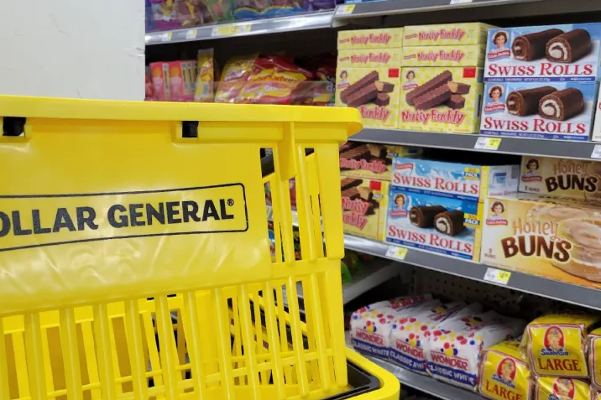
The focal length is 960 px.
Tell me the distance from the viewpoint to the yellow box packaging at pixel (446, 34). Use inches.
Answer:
around 72.3 in
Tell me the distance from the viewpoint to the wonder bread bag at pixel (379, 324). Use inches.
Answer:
around 79.4 in
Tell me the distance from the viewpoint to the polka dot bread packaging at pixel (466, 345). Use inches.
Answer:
around 72.9 in
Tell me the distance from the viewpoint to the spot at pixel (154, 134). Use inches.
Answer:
around 43.6 in
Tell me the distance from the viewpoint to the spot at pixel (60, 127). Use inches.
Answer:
around 42.2 in
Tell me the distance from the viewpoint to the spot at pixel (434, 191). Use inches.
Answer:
around 74.5 in
